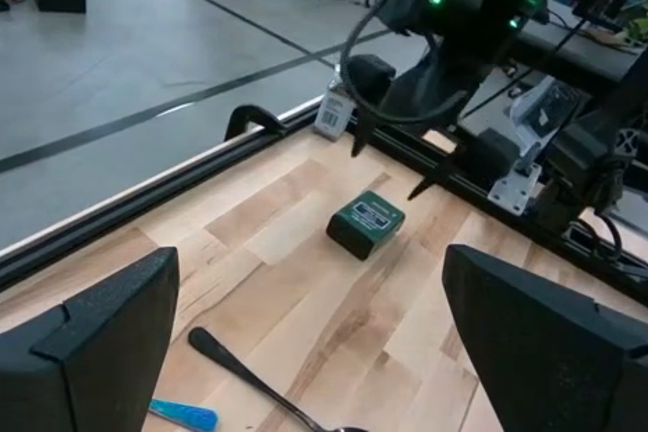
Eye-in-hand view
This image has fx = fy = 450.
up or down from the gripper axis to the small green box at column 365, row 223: Down.
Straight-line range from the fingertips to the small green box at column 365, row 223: 16.4 in.
